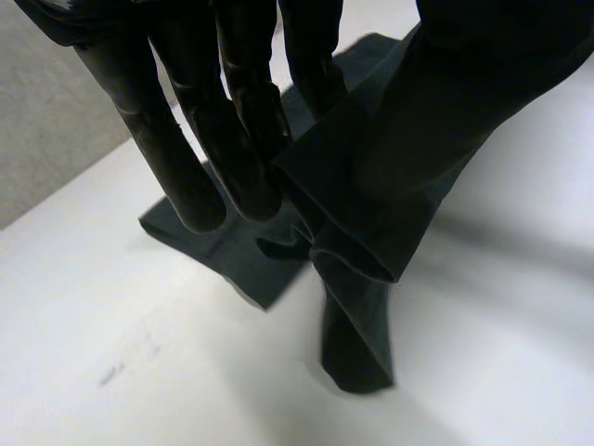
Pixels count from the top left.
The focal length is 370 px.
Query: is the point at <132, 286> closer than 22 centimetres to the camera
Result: no
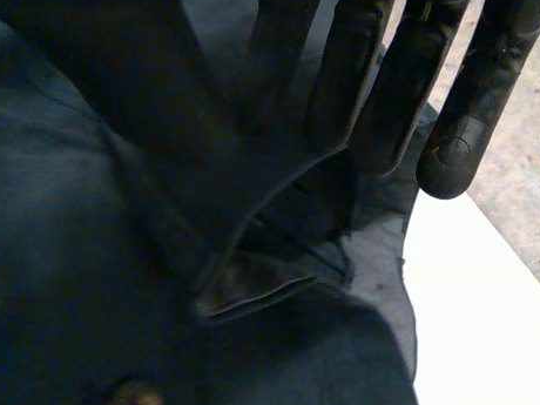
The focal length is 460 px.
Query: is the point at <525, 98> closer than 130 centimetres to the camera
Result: yes
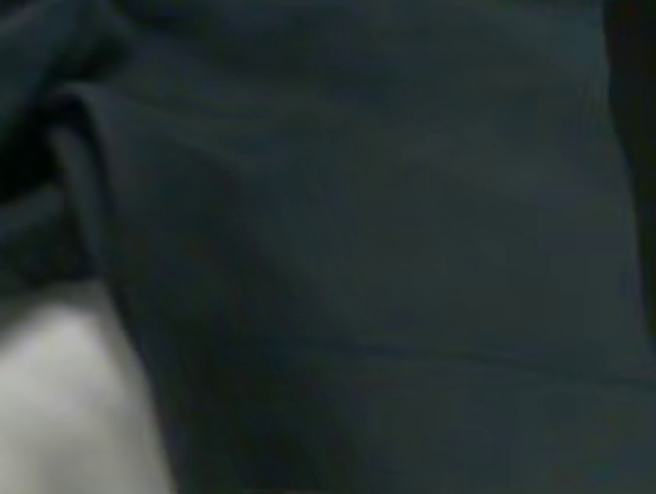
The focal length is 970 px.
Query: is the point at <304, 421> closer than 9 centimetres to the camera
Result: no
